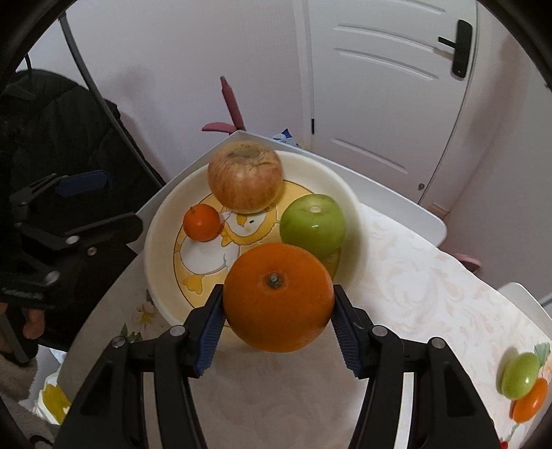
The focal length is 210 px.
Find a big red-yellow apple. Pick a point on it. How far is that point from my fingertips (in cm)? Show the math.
Where the fingertips would meet: pixel (278, 293), depth ≈ 12.9 cm
Big red-yellow apple: pixel (245, 179), depth ≈ 16.2 cm
Forward = object depth − fingertip depth = 16.2 − 12.9 = 3.3 cm
Right of the fingertips ≈ -2.5 cm
Down from the fingertips ≈ -8.0 cm
Distance = √(forward² + right² + down²) = √(3.3² + (-2.5)² + (-8.0)²) = 9.0 cm
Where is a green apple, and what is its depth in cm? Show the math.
Pixel: (312, 224)
Edges: (285, 209), (343, 237)
Size in pixels = √((343 − 285)² + (237 − 209)²) = 64 px
True size ≈ 4.8 cm
Depth = focal length × true size / size in pixels = 210 × 4.8 / 64 = 15.8 cm
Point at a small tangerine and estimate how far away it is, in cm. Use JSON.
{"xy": [202, 222], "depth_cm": 17.9}
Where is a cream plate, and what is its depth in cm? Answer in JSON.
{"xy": [151, 248], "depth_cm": 17.2}
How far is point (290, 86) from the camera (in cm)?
88.3
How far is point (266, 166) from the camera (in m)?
0.169
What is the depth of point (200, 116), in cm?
63.5
